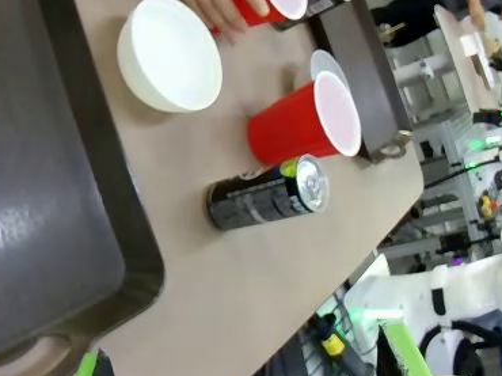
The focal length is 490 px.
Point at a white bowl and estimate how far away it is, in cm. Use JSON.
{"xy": [167, 50], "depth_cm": 43.8}
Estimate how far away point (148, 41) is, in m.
0.425
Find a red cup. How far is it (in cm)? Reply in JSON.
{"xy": [312, 121], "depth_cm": 46.8}
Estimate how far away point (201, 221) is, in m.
0.472
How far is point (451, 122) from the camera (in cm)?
242.4
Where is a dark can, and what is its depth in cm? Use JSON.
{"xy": [292, 189], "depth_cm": 40.5}
